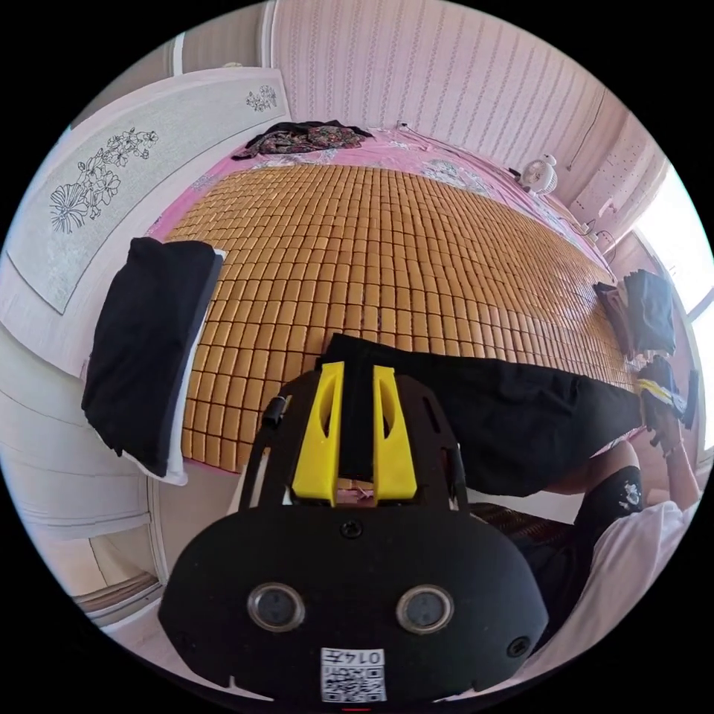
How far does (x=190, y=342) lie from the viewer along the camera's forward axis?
0.218 meters

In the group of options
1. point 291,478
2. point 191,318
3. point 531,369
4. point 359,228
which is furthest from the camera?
point 359,228

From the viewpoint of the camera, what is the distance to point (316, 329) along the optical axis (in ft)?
0.869

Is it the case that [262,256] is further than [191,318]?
Yes

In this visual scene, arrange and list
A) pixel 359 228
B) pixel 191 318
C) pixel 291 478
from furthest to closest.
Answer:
pixel 359 228
pixel 191 318
pixel 291 478

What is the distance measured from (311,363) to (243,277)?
0.190 meters

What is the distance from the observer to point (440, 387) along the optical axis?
251mm

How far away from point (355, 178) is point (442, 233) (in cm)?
31.8

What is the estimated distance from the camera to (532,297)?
342 millimetres

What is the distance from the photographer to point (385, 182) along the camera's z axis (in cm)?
44.1

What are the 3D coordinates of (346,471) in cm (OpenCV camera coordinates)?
(-1.4, 12.2, 22.0)

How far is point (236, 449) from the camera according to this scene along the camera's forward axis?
0.209 meters

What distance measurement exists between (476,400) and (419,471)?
22.6 cm

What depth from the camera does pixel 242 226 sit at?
338 mm

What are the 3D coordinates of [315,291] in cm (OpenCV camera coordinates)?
(-6.2, -10.3, 28.6)

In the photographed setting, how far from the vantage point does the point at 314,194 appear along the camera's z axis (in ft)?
1.283

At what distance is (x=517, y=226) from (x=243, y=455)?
85.8cm

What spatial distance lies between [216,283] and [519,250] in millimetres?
686

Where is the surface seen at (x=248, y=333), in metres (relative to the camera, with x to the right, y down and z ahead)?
(-0.149, -0.041, 0.257)

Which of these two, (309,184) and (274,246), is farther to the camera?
(309,184)

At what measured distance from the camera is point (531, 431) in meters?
0.235

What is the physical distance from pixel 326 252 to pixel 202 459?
35.3cm
